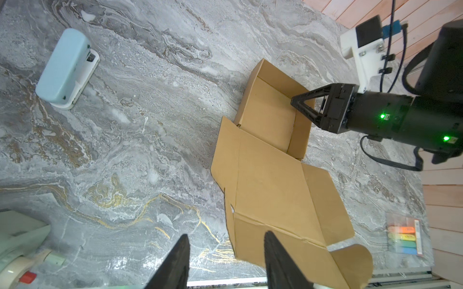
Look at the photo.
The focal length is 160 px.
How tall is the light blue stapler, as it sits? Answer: Its top is 4.7 cm up.
